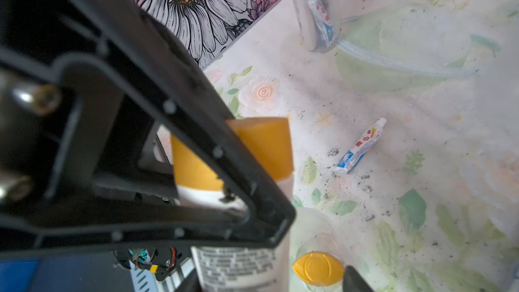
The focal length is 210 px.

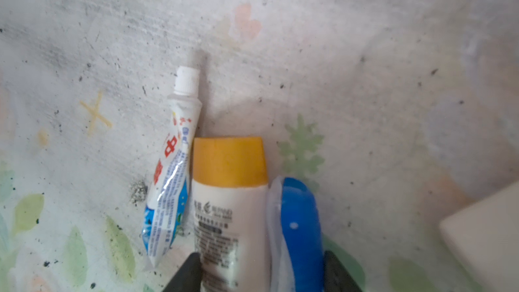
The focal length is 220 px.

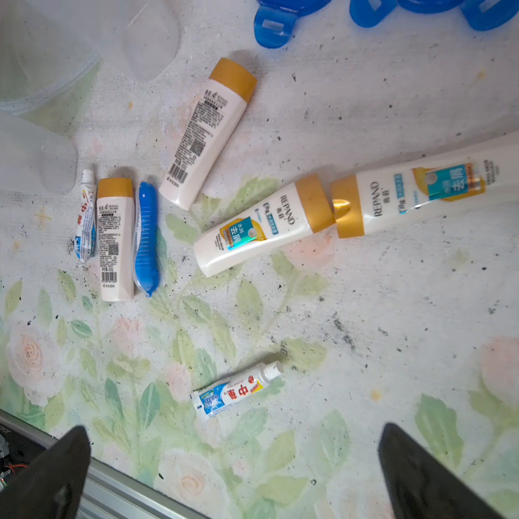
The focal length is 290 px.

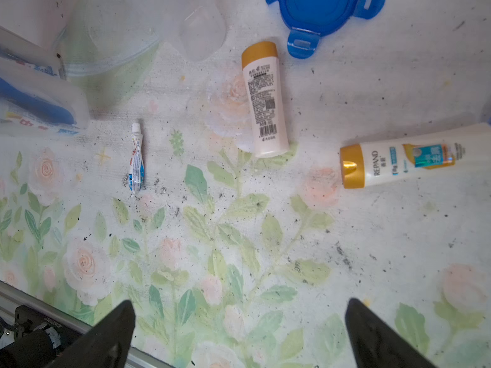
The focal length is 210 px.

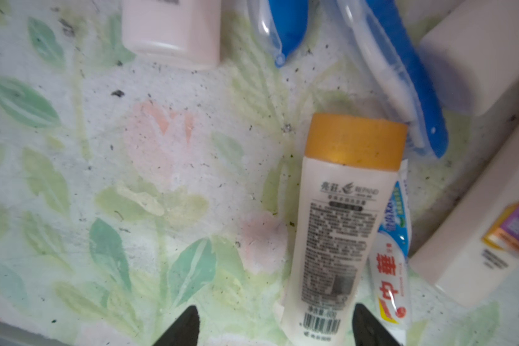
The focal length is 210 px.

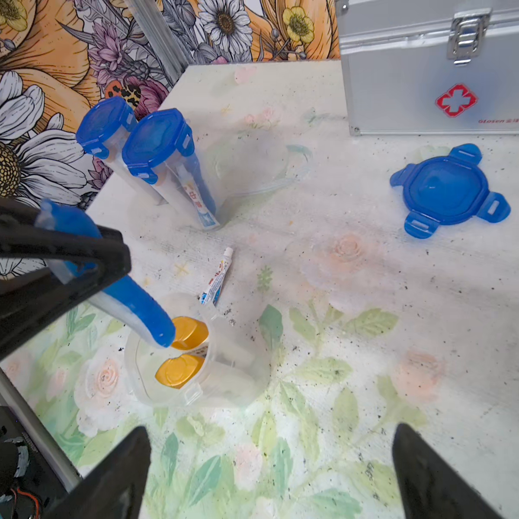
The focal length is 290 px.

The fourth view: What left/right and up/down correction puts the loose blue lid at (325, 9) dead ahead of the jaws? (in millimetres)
93 millimetres right and 148 millimetres up.
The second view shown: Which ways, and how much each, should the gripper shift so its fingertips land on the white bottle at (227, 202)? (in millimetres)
Should be 13 millimetres left, 28 millimetres up and 3 millimetres forward.
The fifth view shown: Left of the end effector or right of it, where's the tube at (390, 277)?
Right, as far as I can tell.
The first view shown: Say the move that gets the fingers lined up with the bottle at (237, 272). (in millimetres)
You'd go 12 millimetres left and 25 millimetres up.
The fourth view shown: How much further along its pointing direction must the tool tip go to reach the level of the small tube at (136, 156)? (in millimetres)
227 millimetres or so.
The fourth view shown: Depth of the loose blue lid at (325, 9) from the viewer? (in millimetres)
Roughly 234 millimetres.
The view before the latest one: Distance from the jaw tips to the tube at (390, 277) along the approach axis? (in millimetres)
Looks like 22 millimetres.
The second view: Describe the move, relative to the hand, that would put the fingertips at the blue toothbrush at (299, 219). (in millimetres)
It's 14 millimetres right, 23 millimetres up and 0 millimetres back.
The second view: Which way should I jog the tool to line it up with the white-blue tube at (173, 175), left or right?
Confirmed: left.
